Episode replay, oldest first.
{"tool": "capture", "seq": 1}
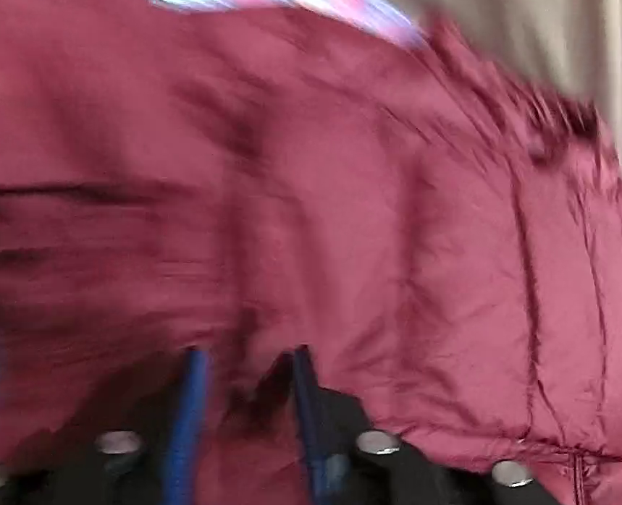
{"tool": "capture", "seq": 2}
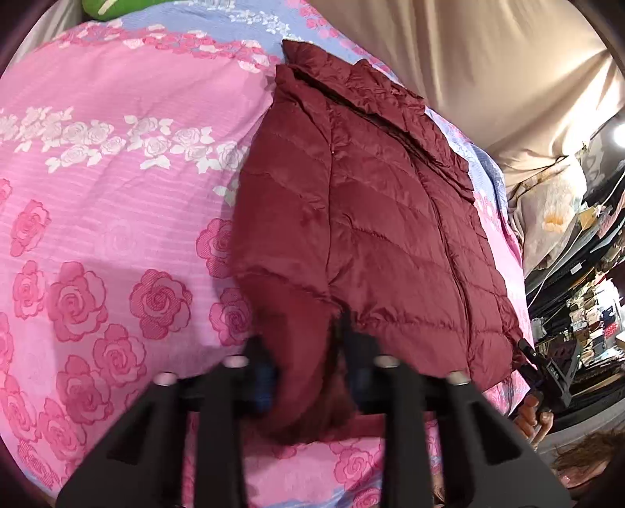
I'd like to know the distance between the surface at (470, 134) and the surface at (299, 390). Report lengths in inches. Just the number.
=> 38.8
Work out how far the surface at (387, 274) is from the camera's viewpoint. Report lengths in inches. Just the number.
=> 6.8
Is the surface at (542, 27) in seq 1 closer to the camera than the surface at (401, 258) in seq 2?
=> no
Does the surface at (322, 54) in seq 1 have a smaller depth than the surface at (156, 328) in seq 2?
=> no
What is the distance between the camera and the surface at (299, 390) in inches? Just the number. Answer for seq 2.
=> 3.3
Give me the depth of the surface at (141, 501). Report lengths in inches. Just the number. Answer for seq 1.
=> 2.5
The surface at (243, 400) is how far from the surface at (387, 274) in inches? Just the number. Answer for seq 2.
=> 5.4
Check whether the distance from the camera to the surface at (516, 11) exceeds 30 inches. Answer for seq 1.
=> no
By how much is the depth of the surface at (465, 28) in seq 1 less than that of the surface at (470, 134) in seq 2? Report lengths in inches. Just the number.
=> 14.8
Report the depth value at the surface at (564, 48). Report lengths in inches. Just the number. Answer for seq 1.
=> 11.8
